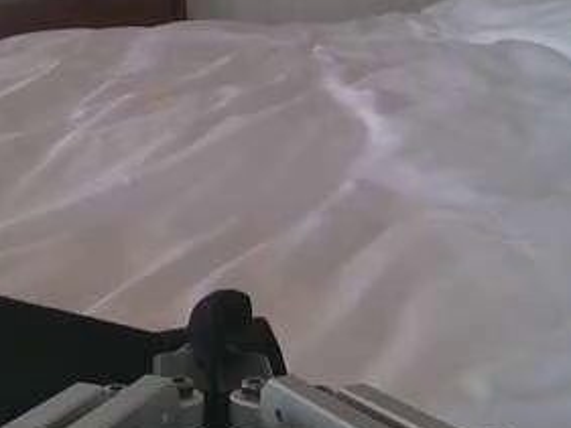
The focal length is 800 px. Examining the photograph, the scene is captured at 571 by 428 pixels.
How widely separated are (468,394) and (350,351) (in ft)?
0.178

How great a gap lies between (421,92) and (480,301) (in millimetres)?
443

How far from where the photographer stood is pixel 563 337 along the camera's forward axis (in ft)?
1.162

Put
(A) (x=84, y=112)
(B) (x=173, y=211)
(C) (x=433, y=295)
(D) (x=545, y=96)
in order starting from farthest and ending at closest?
(A) (x=84, y=112)
(D) (x=545, y=96)
(B) (x=173, y=211)
(C) (x=433, y=295)

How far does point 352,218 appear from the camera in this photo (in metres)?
0.514

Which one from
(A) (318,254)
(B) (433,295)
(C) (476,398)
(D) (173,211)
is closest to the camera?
(C) (476,398)

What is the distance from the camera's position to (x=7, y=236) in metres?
0.486

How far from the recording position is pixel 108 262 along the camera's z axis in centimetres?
45.4

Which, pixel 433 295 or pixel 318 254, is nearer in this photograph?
pixel 433 295

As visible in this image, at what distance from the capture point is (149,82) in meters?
0.976

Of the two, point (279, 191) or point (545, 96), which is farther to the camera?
point (545, 96)

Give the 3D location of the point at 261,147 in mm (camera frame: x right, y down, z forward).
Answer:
(-21, -54, 650)

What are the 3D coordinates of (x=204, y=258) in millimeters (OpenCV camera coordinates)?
(-47, 26, 458)

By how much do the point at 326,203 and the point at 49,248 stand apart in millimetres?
186

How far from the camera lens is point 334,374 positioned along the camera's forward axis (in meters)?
0.340

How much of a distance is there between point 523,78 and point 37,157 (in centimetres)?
47.1

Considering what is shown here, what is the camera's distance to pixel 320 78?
0.951m

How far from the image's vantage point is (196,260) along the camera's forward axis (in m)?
0.454

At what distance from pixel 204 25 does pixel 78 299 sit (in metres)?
1.198

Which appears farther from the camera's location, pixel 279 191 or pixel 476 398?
pixel 279 191

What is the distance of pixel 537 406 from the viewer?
315mm

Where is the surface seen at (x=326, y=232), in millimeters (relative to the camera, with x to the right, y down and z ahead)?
(23, 11, 492)

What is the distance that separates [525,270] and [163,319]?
7.01 inches
